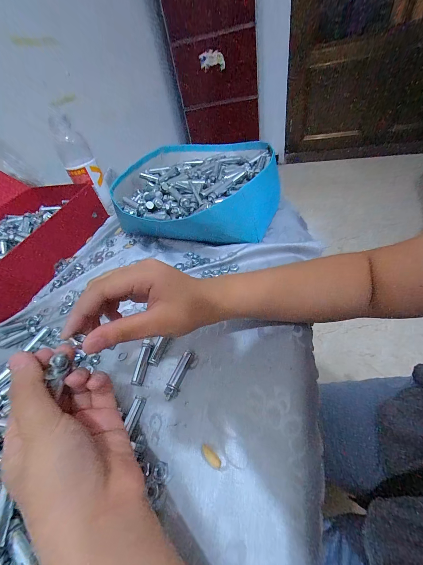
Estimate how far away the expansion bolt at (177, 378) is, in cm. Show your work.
Endpoints: (190, 350), (166, 400)
Actual span ≈ 5.9 cm
Span in pixels = √((190 − 166)² + (400 − 350)²) = 55 px
Focal length ≈ 240 px
Depth = focal length × actual span / span in pixels = 240 × 5.9 / 55 = 25.7 cm
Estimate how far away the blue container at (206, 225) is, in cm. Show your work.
Endpoints: (110, 198), (280, 191)
Actual span ≈ 32.3 cm
Span in pixels = √((280 − 110)² + (198 − 191)²) = 170 px
Depth = focal length × actual span / span in pixels = 240 × 32.3 / 170 = 45.6 cm
